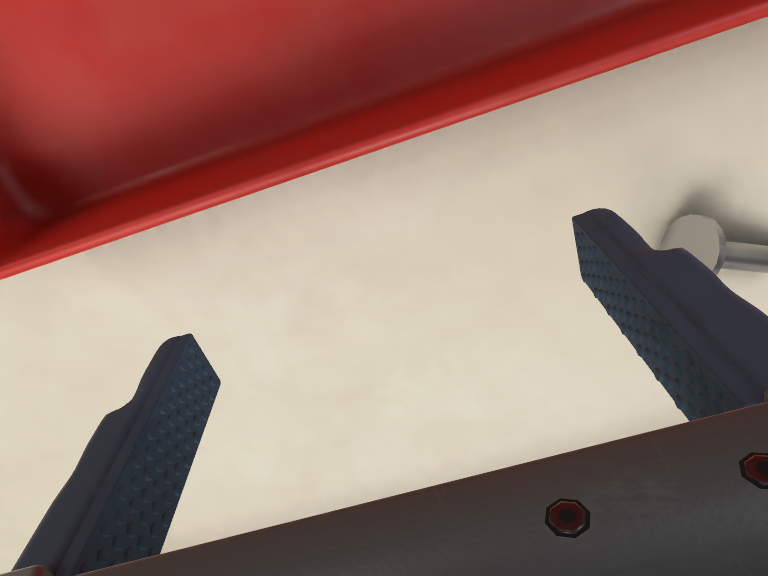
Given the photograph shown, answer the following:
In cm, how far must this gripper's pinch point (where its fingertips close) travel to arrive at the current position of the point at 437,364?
16.6

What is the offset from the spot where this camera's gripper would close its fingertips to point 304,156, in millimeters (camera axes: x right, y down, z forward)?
(-29, -53, 41)

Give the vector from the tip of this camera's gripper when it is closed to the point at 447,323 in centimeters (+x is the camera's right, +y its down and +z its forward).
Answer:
(3.6, 1.5, 14.5)

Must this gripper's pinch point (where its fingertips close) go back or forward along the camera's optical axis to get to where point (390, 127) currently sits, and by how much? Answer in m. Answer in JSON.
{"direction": "forward", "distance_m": 0.035}

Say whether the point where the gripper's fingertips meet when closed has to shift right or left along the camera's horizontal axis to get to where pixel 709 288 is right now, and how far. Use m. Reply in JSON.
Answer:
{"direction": "right", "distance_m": 0.061}

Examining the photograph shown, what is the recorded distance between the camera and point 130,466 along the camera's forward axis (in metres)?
0.114

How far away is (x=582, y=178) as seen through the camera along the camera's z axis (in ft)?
0.857

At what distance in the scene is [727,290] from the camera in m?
0.099

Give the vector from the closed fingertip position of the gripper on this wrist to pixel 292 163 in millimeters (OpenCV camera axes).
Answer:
(-33, -50, 39)

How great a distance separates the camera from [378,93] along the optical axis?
0.232m

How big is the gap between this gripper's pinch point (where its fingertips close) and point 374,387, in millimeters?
174

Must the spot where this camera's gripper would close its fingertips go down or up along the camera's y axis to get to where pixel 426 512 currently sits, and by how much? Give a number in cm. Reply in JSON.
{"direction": "down", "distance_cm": 2.2}

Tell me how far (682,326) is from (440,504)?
0.059 m

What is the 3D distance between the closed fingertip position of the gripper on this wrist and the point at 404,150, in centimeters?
12.0

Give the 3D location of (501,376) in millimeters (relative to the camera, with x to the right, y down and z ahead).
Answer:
(70, 53, 319)

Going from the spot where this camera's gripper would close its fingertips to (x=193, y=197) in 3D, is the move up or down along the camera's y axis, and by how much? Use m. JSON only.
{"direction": "up", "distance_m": 0.038}

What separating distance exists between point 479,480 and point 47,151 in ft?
0.828

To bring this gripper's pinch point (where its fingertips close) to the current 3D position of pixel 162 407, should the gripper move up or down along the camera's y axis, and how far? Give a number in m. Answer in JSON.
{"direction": "down", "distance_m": 0.024}

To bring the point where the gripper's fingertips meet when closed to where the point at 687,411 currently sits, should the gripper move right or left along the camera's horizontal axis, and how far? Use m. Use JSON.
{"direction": "right", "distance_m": 0.056}

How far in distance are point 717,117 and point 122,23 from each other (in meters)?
0.264
